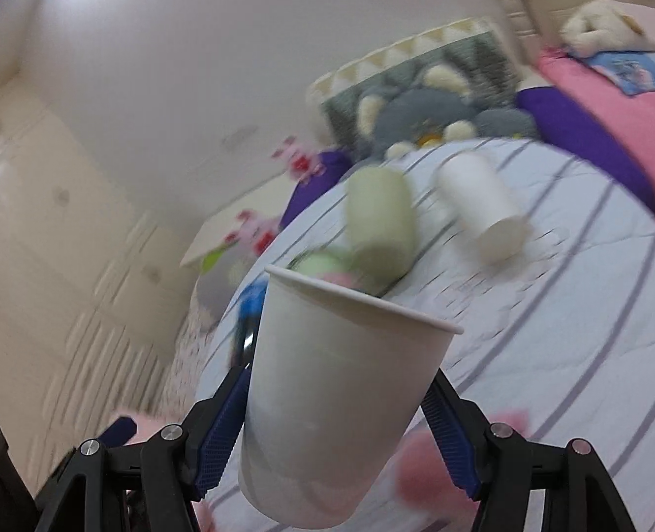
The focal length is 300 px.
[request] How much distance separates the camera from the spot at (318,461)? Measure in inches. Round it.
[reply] About 3 inches from the camera.
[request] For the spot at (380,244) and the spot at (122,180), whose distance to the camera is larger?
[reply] Looks like the spot at (122,180).
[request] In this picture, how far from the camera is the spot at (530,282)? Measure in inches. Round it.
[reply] I'd estimate 8 inches.
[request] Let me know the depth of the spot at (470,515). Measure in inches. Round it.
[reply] The spot at (470,515) sits about 5 inches away.
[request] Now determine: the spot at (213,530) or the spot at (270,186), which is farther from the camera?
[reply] The spot at (270,186), it's more distant.
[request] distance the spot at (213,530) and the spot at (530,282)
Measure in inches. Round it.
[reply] Close to 15 inches.
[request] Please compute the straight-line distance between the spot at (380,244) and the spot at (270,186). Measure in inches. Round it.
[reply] About 52 inches.
